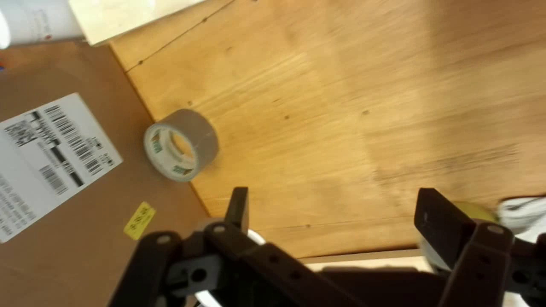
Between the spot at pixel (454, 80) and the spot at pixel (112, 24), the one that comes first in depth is the spot at pixel (454, 80).
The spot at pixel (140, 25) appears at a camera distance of 366 millimetres.
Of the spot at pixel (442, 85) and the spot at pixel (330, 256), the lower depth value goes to the spot at pixel (442, 85).
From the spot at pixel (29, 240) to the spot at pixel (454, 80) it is 445 millimetres.
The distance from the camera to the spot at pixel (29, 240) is 319 millimetres.
